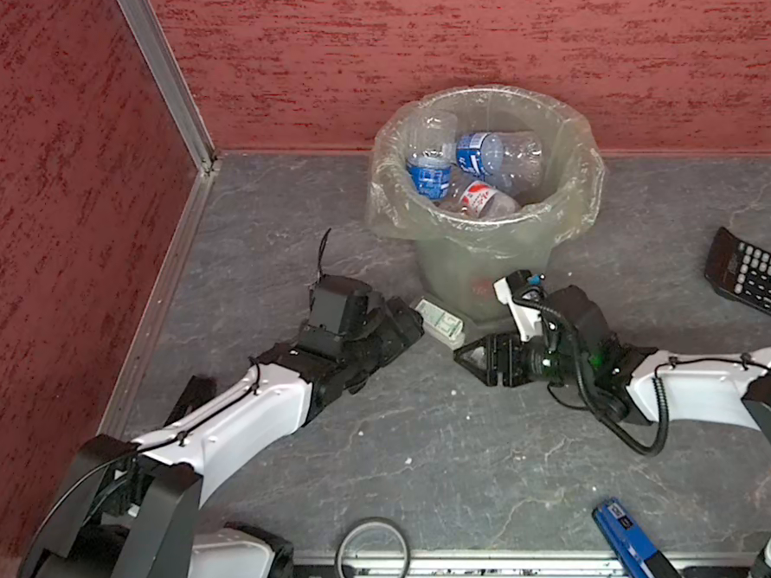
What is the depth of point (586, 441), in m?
0.888
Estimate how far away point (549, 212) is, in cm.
78.6
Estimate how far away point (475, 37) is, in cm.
105.6
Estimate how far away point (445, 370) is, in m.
0.949
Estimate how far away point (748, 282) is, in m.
1.029
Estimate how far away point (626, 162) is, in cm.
122.9
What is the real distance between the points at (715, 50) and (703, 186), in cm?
25.8
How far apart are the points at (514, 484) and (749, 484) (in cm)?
32.0
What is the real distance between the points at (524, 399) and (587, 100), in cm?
55.7
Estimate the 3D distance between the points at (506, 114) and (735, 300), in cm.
48.6
